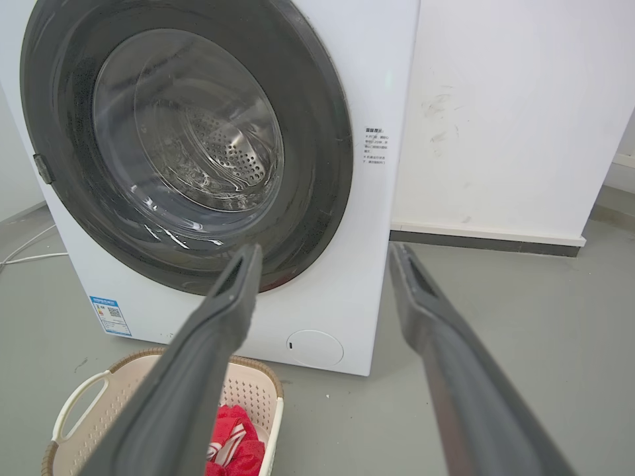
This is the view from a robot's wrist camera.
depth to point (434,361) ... 8 cm.
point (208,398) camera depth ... 7 cm.
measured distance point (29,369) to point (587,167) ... 156 cm.
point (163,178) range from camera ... 59 cm.
